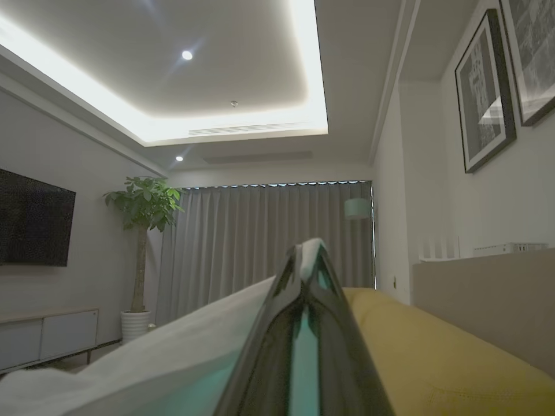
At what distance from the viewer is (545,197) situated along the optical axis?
2.872 feet

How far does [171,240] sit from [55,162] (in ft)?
6.01

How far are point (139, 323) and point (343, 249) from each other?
2674 mm

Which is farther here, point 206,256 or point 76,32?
point 206,256

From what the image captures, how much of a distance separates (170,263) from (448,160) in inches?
152.50

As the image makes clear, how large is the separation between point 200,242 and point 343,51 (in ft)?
10.43

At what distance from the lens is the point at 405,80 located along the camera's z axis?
2.03 metres

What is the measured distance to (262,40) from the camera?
233.9 centimetres

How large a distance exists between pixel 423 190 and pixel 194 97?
250.3 cm

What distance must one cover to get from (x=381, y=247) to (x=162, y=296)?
10.475 feet

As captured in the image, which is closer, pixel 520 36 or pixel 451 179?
pixel 520 36

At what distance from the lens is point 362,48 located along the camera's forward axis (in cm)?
208.9

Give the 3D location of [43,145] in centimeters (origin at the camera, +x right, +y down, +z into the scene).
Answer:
(-217.8, -57.4, 283.4)

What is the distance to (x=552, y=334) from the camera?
1.595 feet

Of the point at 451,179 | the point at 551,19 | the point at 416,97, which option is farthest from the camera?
the point at 416,97

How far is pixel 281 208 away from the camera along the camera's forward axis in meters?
4.15

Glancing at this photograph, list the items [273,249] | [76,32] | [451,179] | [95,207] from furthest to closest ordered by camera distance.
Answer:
[273,249] > [95,207] > [76,32] > [451,179]

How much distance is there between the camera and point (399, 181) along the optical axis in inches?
81.01

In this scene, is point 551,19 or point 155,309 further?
point 155,309

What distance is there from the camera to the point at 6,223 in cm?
237.1

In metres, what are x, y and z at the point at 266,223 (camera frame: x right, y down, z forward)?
(-0.152, 0.234, 4.141)

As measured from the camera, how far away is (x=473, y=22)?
56.72 inches

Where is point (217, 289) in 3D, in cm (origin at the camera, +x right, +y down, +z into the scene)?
(-85.2, 116.4, 407.4)
